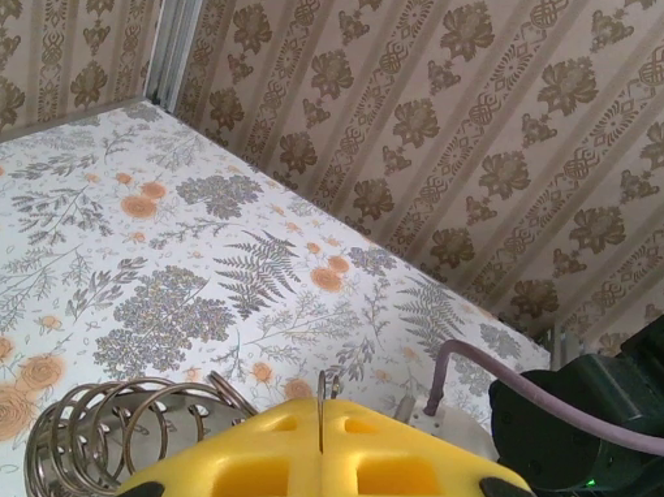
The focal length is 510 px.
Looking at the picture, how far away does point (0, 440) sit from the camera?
0.343 meters

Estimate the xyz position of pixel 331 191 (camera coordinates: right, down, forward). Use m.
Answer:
(-0.002, -0.091, 0.815)

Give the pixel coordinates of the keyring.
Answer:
(112, 440)

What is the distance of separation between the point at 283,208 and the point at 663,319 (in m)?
0.493

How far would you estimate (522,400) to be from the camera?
0.892ft

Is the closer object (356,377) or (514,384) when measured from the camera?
(514,384)

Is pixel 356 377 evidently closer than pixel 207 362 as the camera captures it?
No

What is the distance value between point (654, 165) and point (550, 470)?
1.696ft

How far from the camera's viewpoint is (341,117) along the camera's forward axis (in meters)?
0.753

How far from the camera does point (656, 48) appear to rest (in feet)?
1.894

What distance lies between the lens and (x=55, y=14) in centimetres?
58.3

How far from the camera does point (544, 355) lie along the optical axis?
0.697 m

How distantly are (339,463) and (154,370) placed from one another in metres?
0.406

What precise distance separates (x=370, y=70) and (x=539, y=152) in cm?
25.3

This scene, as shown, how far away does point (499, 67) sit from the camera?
0.644 m

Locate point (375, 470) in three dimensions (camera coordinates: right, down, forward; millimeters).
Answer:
(6, 31, 72)

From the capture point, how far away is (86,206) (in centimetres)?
55.0

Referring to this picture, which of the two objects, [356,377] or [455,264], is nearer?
[356,377]
